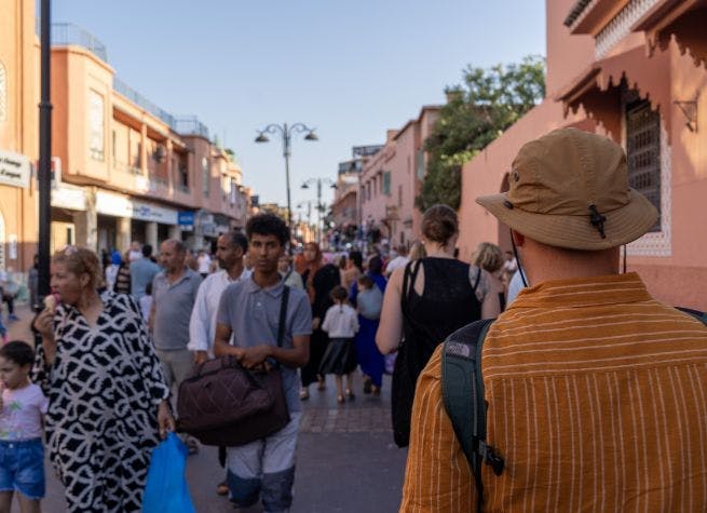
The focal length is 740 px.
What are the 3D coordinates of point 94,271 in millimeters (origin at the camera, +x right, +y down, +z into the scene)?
(-1446, 84, 4105)

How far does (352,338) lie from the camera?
30.3ft

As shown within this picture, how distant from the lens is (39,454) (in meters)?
4.36

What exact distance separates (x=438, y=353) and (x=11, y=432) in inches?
145

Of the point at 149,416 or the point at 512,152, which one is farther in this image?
the point at 512,152

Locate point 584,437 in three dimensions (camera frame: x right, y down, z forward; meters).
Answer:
(0.42, 0.33, 1.33)

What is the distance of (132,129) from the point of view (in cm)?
3416

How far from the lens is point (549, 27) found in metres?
15.2

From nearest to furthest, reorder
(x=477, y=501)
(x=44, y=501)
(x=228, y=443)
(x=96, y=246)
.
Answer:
(x=477, y=501), (x=228, y=443), (x=44, y=501), (x=96, y=246)

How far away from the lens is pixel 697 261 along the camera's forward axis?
7.74 meters

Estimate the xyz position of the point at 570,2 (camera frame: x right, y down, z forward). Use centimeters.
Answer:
(399, -467, 1353)

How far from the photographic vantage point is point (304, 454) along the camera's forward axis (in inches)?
260

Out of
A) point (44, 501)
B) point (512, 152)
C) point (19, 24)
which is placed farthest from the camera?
point (19, 24)

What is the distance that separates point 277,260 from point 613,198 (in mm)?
3233

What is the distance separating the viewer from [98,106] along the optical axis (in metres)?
28.1

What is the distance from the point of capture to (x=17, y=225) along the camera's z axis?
21.9 meters

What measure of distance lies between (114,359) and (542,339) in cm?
315

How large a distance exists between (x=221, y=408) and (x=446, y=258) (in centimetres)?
153

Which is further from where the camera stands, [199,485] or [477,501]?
[199,485]

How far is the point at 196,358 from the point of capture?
18.9 ft

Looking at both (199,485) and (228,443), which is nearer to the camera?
(228,443)

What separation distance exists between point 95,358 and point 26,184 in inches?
642

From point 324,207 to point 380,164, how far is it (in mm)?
7999
